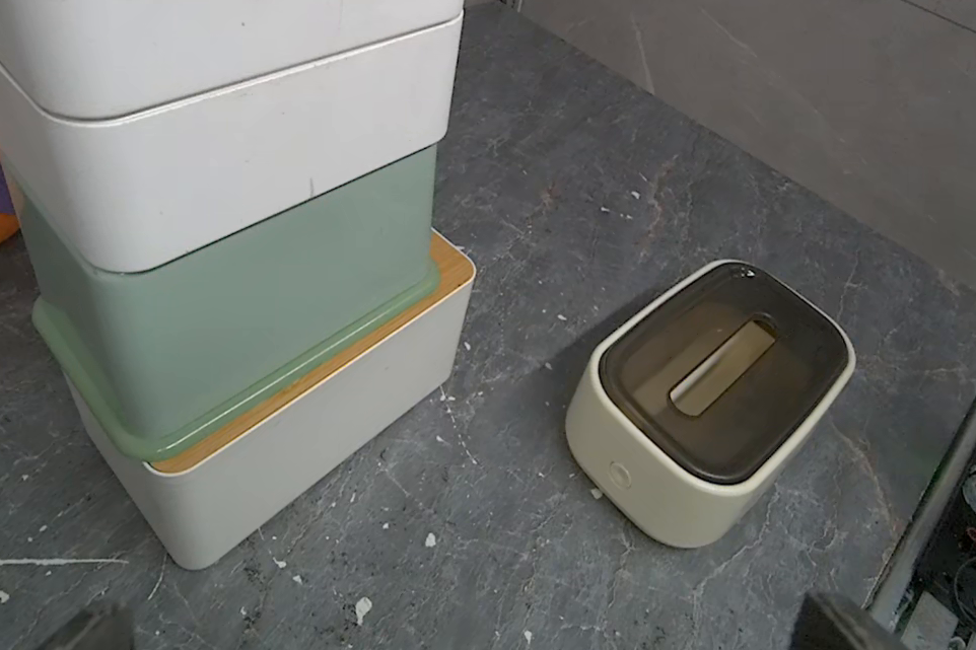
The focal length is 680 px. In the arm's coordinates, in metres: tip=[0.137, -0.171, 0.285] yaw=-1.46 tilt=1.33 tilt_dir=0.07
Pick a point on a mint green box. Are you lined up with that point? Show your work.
Mint green box: pixel (176, 341)
Going straight down, the gripper lands: below the picture
Error right in the picture ~ -0.102 m
Error up in the picture ~ 0.153 m
Picture right, in the arm's axes = (cos(yaw), sin(yaw)) = (cos(-1.46), sin(-1.46)) = (0.111, -0.994)
Picture up, in the arm's axes = (-sin(yaw), cos(yaw)) = (0.994, 0.111)
Move = error right * picture right + error up * picture up = -0.102 * (0.111, -0.994) + 0.153 * (0.994, 0.111) = (0.141, 0.118) m
New position = tip + move = (0.137, -0.171) + (0.141, 0.118) = (0.278, -0.053) m
Length of the move = sqrt(0.141**2 + 0.118**2) = 0.184 m
Lined up (within 0.02 m)? 0.184 >= 0.02, so no
